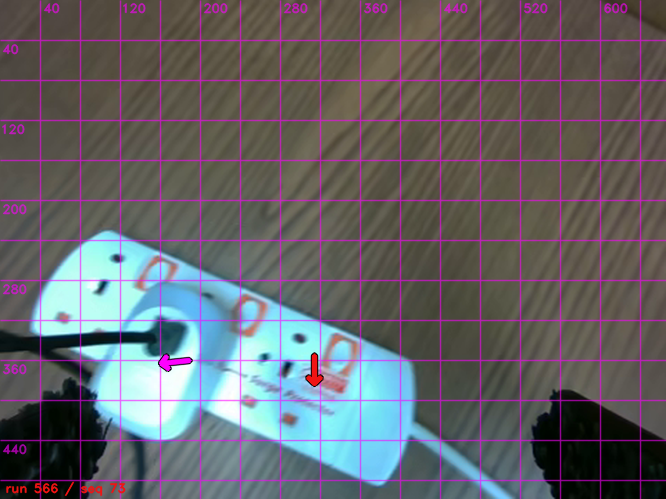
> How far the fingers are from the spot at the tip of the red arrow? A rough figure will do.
About 0.14 meters.
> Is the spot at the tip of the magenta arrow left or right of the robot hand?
Left.
